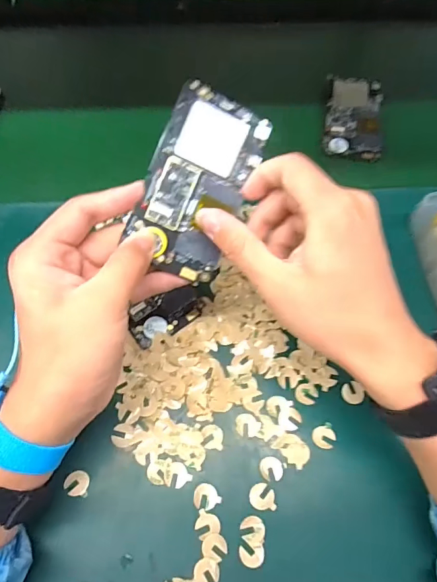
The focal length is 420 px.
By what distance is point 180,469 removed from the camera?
1.037ft

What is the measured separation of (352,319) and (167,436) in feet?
0.564

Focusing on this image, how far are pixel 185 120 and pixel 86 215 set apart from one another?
93 mm

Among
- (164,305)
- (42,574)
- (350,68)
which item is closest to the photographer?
(42,574)

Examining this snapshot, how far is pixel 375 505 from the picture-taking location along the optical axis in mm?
314

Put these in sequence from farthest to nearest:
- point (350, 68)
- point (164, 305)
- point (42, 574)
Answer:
point (350, 68) > point (164, 305) > point (42, 574)

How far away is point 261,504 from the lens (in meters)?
0.308

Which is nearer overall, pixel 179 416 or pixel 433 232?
pixel 179 416

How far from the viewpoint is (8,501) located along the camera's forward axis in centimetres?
23.8

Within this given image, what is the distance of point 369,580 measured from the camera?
29.5cm

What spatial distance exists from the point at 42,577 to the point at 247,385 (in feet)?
0.635

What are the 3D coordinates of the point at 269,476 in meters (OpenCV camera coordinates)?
(0.038, 0.139, 0.316)

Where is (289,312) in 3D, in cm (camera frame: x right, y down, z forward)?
(4.2, 1.3, 24.8)

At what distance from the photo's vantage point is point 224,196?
0.952 ft

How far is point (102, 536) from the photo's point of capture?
0.297m

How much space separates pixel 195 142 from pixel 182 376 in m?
0.178

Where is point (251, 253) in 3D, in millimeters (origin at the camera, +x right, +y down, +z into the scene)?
(19, -22, 249)

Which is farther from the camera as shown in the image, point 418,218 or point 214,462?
point 418,218

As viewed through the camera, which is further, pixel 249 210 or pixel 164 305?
pixel 164 305

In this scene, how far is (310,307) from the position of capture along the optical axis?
0.799ft

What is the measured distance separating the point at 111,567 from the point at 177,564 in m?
0.045

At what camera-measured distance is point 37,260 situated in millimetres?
240

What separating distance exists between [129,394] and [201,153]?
0.628 ft
